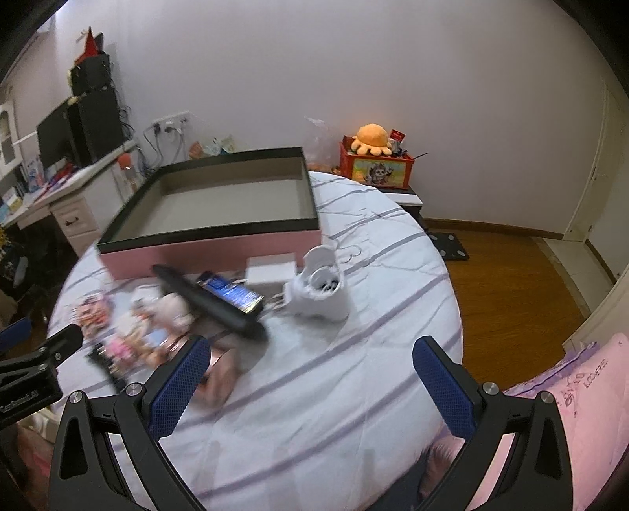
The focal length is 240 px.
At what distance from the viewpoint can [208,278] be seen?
23.8cm

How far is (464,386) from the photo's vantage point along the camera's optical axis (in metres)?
0.07

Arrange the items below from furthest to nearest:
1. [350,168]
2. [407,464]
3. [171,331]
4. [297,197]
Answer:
[350,168] → [297,197] → [171,331] → [407,464]

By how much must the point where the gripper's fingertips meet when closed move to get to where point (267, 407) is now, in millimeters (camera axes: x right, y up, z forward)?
(-32, -66, 30)

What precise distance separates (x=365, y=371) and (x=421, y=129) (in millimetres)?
1317

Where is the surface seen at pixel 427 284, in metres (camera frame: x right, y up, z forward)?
(0.127, -0.016, 0.241)

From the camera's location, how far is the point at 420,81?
2.786 feet

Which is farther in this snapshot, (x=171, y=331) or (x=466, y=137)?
(x=466, y=137)

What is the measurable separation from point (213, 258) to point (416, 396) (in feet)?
0.77

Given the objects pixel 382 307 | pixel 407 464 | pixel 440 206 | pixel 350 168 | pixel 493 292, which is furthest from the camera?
pixel 440 206

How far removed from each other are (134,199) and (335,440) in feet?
1.34

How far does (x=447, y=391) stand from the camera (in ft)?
0.23

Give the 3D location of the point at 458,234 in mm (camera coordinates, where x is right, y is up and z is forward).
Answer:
(1072, 253, 1499)

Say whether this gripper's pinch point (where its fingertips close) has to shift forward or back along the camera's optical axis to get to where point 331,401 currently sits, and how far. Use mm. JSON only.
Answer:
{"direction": "forward", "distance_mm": 33}

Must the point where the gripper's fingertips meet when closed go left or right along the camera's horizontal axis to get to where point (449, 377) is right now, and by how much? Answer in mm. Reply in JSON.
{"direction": "right", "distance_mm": 50}

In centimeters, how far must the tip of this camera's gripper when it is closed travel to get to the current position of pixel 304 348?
7.3

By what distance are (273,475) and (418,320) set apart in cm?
18.1

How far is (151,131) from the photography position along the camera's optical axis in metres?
0.95

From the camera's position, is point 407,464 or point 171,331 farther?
point 171,331

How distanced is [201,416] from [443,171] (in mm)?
1555

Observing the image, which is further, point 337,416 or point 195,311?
point 195,311

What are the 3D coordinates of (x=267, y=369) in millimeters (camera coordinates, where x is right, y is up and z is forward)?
(-34, -80, 181)

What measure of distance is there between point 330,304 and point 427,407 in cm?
11.9

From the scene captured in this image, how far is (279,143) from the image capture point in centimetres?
110.4

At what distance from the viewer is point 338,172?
3.767 feet

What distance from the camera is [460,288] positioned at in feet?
3.79

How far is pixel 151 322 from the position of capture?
0.19 metres
